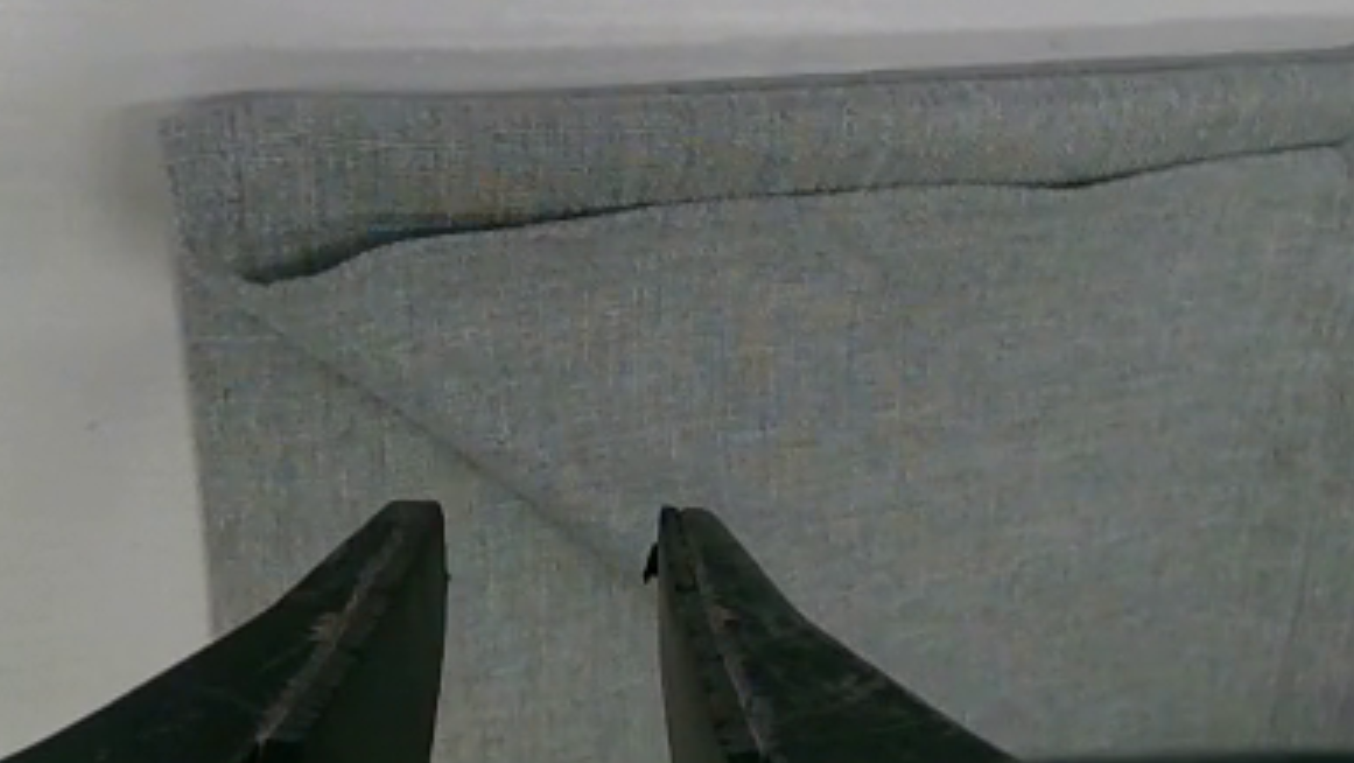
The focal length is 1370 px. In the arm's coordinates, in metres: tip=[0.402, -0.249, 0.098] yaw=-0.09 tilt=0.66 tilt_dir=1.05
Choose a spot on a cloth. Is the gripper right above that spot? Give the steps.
Cloth: pixel (1047, 362)
Going straight down, the gripper lands at: (414, 344)
Error right in the image ~ 0.123 m
Error up in the image ~ -0.016 m
Image right, in the arm's axes = (cos(yaw), sin(yaw)) = (cos(-0.09), sin(-0.09)) = (0.996, -0.090)
Image up, in the arm's axes = (-sin(yaw), cos(yaw)) = (0.090, 0.996)
Move = error right * image right + error up * image up = 0.123 * (0.996, -0.090) + (-0.016) * (0.090, 0.996) = (0.121, -0.027) m
Goal = tip + move = (0.402, -0.249) + (0.121, -0.027) = (0.523, -0.276) m
Distance to move = sqrt(0.121**2 + (-0.027)**2) = 0.124 m
Lined up (within 0.02 m)? 0.124 >= 0.02, so no
